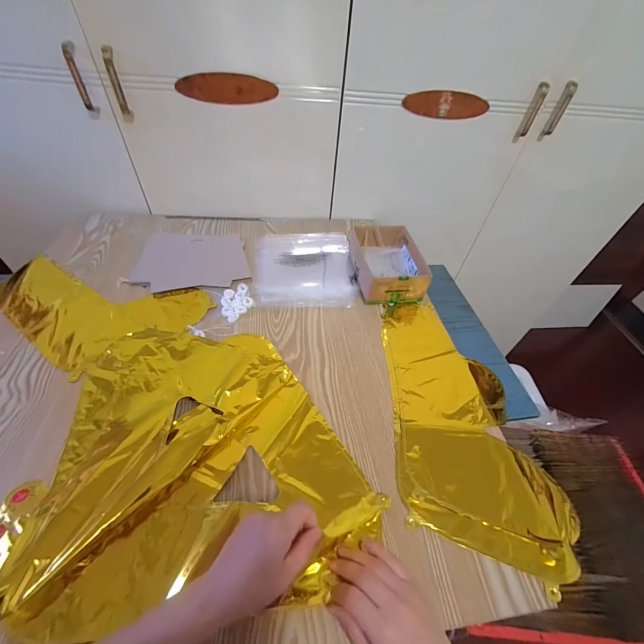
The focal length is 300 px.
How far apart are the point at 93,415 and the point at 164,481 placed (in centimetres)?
15.8

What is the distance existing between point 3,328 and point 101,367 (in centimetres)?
20.5

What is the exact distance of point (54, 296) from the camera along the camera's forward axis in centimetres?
57.0

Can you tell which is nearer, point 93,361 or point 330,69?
point 93,361

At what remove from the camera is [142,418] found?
41.6 cm

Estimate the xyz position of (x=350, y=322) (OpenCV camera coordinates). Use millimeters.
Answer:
(55, 1, 578)

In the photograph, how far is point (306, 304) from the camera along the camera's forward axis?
0.602m

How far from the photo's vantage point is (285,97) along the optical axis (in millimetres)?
633

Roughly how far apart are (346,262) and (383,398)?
0.351 meters

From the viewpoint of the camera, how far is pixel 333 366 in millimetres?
507

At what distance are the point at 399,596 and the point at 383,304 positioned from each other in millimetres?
450

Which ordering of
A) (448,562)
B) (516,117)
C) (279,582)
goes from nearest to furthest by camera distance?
(279,582)
(448,562)
(516,117)

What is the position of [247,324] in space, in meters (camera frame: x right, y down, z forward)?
(-0.138, 0.004, 0.555)

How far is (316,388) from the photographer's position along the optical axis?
0.477 m

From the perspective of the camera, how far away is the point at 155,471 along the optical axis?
0.358 meters

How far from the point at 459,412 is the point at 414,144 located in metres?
0.628

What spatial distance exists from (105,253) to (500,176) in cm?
99.1

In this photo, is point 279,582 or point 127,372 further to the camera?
point 127,372

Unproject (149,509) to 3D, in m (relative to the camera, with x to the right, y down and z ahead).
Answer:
(-0.205, 0.223, 0.360)

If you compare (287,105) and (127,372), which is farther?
(287,105)

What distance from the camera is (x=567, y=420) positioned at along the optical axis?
785mm

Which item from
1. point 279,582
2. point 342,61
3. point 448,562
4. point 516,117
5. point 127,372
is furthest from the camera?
point 516,117

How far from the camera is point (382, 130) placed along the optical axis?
27.61 inches
